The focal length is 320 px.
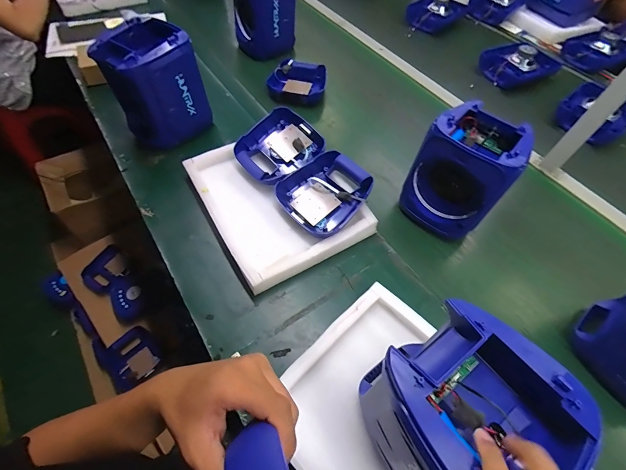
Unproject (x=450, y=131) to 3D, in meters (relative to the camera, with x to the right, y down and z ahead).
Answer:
(0.246, -0.186, 0.566)

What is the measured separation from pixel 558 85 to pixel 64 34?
1677 mm

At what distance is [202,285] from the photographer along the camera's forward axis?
590 millimetres

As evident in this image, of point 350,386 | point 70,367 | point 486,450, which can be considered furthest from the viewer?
point 70,367

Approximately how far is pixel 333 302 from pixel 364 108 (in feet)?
3.65

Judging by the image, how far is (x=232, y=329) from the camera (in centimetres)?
55.6

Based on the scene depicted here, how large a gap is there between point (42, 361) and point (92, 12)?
4.235ft

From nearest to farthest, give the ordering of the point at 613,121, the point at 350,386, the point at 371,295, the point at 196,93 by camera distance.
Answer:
the point at 350,386, the point at 371,295, the point at 196,93, the point at 613,121

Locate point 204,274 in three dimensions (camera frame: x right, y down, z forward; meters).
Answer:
(-0.206, 0.075, 0.601)

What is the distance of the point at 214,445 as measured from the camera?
0.812ft

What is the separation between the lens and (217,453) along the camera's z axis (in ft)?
0.80

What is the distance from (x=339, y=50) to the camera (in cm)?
119.4

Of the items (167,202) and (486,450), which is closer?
(486,450)

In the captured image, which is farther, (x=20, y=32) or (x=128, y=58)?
(x=20, y=32)

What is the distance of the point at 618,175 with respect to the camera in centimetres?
118.9

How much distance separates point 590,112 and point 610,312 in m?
0.45

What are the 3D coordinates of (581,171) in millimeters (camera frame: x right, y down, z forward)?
(1073, -252, 1257)

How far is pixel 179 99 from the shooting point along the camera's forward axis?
70.8 cm

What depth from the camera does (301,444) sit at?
45.4cm

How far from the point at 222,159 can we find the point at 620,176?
144.5cm

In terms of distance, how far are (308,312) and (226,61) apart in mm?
918

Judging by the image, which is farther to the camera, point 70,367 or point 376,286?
point 70,367

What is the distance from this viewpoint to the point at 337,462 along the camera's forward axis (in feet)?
1.46
